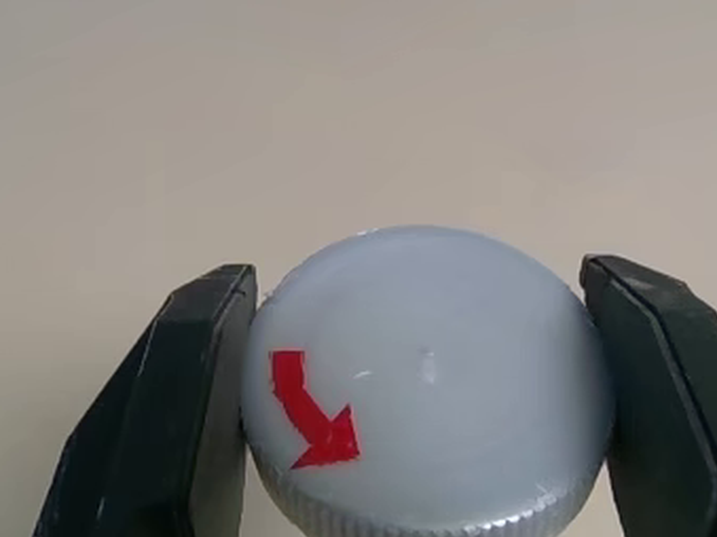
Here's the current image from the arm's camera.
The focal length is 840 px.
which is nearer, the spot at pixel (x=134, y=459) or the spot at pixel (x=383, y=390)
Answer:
the spot at pixel (x=134, y=459)
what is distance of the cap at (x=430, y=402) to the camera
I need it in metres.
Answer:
0.104 meters
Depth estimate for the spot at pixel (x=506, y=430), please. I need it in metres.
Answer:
0.103 meters
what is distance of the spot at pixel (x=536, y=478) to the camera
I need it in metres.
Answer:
0.101 meters
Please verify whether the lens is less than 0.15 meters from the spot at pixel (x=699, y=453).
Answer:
yes
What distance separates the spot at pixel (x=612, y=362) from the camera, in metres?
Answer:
0.112 meters
